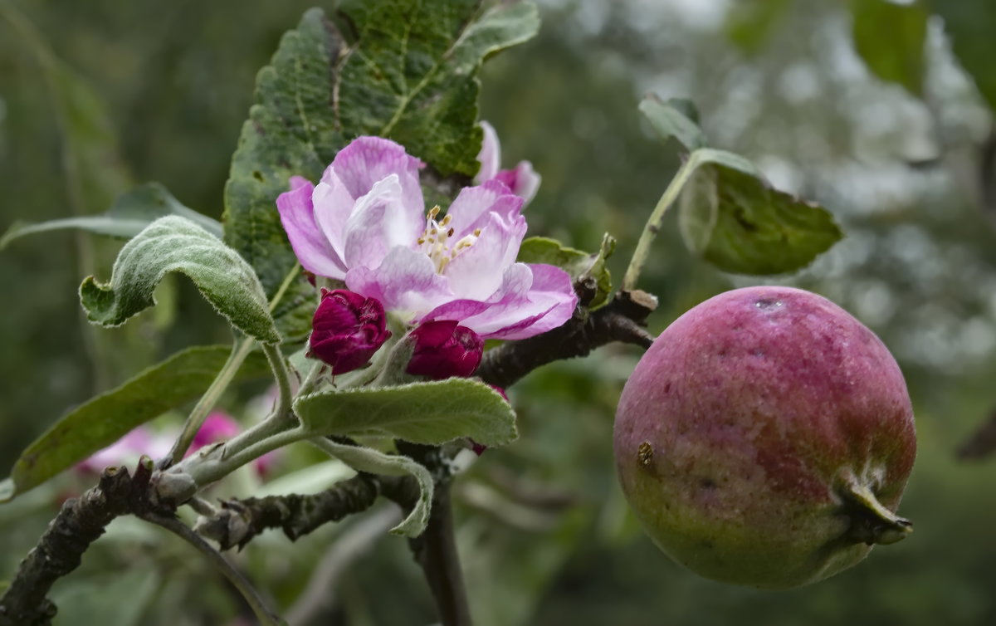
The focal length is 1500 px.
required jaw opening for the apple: 1.7in
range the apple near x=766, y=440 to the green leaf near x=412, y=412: 2.0in
